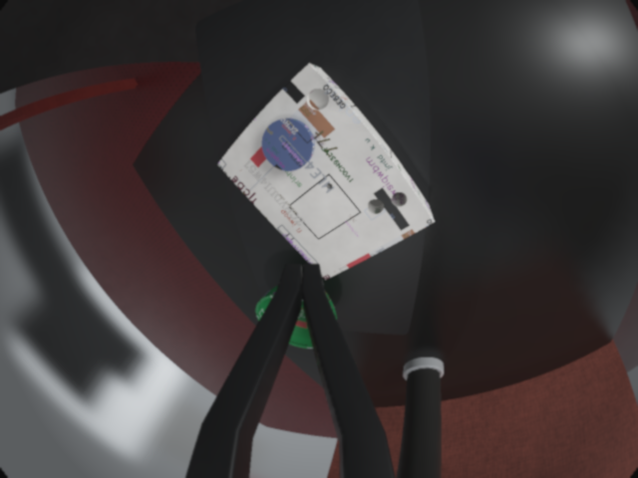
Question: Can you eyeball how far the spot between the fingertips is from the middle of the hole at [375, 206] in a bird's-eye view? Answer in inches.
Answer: 1.5 in

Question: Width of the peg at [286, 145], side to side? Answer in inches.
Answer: 2.1 in

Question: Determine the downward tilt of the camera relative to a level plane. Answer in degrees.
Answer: 54 deg

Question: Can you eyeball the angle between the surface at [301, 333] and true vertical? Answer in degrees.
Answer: 19 deg

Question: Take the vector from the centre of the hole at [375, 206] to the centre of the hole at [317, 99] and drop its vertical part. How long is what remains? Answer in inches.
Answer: 4.8 in

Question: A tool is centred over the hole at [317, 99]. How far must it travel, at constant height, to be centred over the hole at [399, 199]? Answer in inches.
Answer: 5.0 in

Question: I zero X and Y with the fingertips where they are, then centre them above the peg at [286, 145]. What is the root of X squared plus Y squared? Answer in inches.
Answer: 2.8 in

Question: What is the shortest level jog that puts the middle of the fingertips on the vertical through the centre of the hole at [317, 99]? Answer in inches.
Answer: 3.4 in

